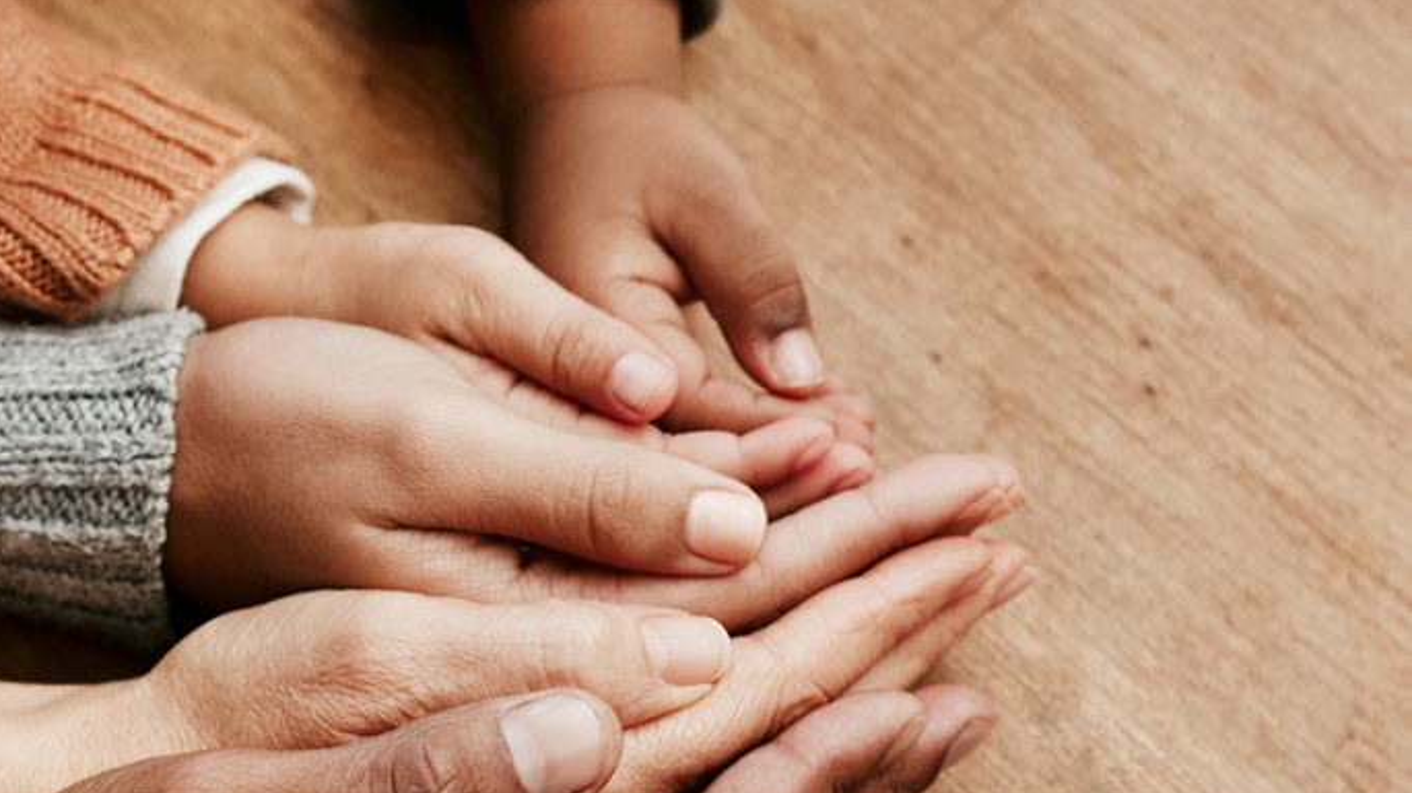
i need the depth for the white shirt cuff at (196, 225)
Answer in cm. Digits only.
51

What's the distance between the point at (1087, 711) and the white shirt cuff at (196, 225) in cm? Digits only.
20

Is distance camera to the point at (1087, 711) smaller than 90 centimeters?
Yes.

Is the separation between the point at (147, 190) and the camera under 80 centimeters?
Yes.

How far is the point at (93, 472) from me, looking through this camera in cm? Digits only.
49

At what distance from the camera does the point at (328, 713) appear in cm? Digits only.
47

